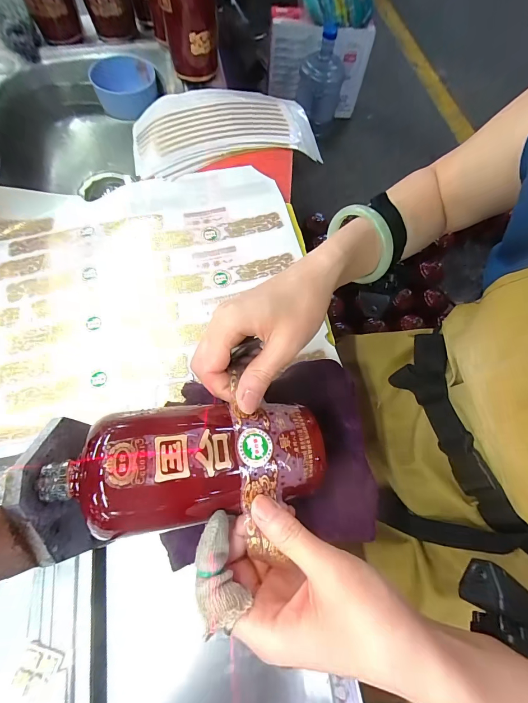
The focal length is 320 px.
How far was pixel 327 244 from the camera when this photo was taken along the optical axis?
26.5 cm

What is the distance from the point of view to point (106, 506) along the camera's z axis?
0.196 metres

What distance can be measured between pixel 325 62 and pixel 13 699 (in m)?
1.986

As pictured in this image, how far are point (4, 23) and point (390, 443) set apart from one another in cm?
91.0

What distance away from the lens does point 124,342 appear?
14.08 inches

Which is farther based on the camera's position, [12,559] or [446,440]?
[446,440]

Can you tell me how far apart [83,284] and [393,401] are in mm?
418

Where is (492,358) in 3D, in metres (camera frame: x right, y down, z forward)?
(0.154, 0.005, 0.213)

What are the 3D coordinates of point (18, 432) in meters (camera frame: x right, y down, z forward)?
(-0.244, 0.081, 0.314)

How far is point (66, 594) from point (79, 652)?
46mm

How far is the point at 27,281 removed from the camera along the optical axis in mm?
378

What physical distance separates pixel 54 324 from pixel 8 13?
59.0 cm

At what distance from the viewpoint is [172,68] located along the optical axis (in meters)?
0.544

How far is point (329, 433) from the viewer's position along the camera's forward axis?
29.4cm

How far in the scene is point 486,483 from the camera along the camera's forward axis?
11.96 inches

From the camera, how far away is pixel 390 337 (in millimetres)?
464

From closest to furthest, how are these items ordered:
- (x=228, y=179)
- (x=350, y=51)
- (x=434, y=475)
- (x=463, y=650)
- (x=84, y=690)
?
(x=463, y=650) < (x=84, y=690) < (x=434, y=475) < (x=228, y=179) < (x=350, y=51)

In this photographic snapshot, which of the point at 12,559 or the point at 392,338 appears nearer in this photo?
the point at 12,559

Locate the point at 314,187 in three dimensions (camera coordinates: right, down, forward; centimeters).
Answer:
(23.2, -74.9, 144.8)

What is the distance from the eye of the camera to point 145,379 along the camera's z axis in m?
0.345

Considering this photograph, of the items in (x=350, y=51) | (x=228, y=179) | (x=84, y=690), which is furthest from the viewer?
(x=350, y=51)

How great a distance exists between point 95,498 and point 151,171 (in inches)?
17.09

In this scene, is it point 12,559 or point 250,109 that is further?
point 250,109
